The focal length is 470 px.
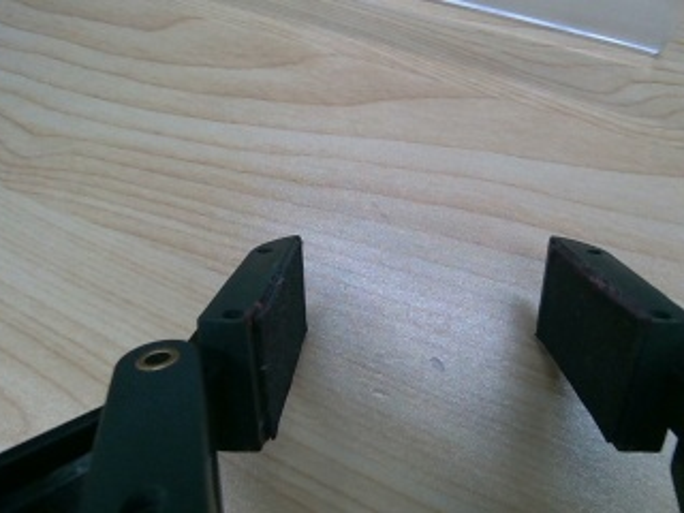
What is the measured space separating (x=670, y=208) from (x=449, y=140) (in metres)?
0.06

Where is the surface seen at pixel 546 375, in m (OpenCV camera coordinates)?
(0.044, 0.026, 0.097)

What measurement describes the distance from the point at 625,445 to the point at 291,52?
14.4 centimetres

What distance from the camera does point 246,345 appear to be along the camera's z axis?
0.06 meters

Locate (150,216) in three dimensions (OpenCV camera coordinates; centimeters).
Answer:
(-5.0, -1.0, 12.7)

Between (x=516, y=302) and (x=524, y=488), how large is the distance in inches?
1.56

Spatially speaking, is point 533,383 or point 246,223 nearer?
point 533,383

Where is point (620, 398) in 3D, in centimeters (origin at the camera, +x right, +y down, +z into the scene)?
(4.2, 2.1, 6.6)

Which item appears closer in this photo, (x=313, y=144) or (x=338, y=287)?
(x=338, y=287)

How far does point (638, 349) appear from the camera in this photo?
0.06 meters

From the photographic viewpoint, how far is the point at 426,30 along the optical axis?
0.514 feet

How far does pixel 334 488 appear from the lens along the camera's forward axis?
91 millimetres

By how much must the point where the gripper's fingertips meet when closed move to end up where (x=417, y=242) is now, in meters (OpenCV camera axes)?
(0.000, -0.010, 0.005)

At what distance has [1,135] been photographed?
0.15 metres

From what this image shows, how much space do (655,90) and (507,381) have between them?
0.353 ft

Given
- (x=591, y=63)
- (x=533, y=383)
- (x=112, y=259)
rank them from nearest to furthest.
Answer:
(x=533, y=383)
(x=112, y=259)
(x=591, y=63)

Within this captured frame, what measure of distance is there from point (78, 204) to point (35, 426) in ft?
0.19

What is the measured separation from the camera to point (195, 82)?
0.499ft

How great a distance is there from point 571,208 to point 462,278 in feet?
0.12

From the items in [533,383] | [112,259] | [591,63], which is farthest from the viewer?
[591,63]

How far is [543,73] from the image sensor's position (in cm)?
14.3

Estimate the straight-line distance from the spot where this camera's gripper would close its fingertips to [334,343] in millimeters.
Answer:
25

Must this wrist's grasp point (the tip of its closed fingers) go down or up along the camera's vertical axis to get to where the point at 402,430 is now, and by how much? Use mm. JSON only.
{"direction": "down", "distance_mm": 29}

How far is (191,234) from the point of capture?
0.405 ft

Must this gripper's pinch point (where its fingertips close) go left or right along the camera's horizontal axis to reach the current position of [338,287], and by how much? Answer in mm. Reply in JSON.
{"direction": "left", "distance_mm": 20}

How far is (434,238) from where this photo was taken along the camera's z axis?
116mm
